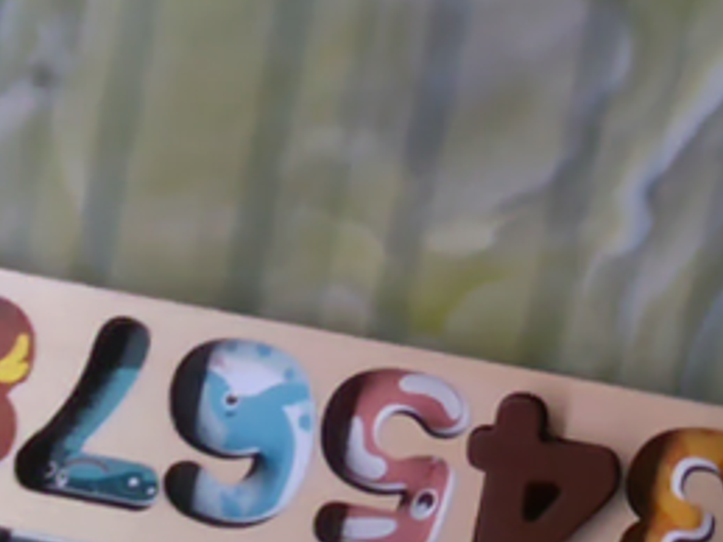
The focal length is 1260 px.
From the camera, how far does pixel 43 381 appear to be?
0.340 metres

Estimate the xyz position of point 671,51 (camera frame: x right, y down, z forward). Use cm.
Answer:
(7.8, -5.6, 31.5)

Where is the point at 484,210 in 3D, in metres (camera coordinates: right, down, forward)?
(0.031, -0.016, 0.324)

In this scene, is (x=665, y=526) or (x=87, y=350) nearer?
(x=665, y=526)

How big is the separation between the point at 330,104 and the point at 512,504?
113 mm

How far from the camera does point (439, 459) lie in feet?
1.053

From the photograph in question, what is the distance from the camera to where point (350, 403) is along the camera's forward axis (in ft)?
1.068

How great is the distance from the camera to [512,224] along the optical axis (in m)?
0.323

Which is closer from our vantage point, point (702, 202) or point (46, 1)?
point (702, 202)

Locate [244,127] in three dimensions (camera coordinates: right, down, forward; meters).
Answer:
(-0.030, -0.037, 0.337)

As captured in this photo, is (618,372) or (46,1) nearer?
(618,372)

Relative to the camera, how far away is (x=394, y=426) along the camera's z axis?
0.322 metres

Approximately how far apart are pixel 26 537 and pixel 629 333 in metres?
0.165

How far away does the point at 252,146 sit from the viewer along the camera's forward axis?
0.336 metres

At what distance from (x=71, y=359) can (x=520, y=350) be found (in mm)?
115

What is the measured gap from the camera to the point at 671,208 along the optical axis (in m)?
0.315

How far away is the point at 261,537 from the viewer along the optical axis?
0.327 m

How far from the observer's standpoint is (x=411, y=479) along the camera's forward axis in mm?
323

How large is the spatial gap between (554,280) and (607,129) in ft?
0.134

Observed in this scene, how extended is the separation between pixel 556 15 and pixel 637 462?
0.379 ft
